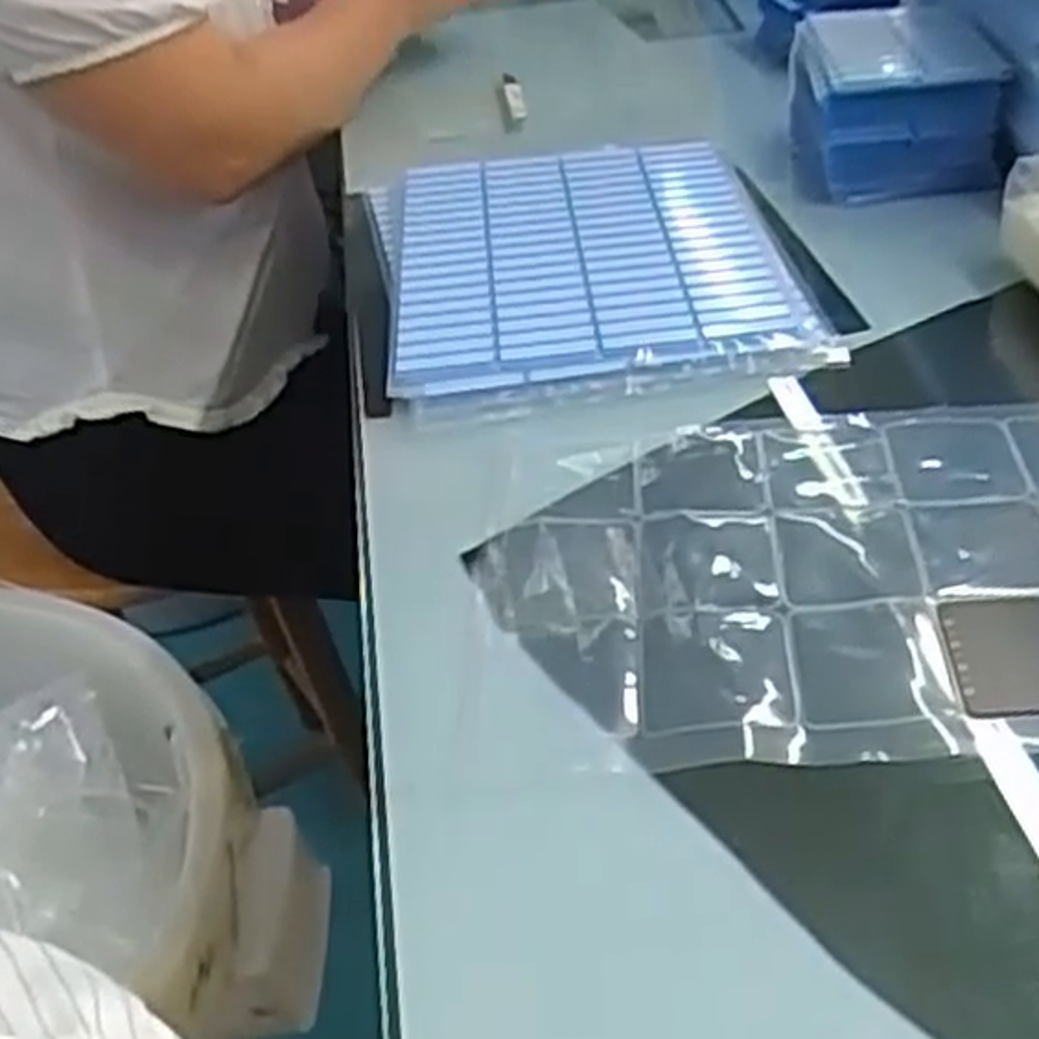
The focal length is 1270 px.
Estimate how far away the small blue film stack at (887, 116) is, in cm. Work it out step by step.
Endpoints: (788, 72), (1012, 72)
True size ≈ 13.6 cm
Size in pixels = 1012 - 788 = 224 px
Depth = focal length * true size / size in pixels = 1270 * 13.6 / 224 = 77.1 cm
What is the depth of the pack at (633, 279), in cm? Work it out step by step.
Endpoints: (379, 386), (835, 328)
True size ≈ 24.8 cm
Size in pixels = sqrt((835 - 379)^2 + (386 - 328)^2) = 460 px
Depth = focal length * true size / size in pixels = 1270 * 24.8 / 460 = 68.5 cm
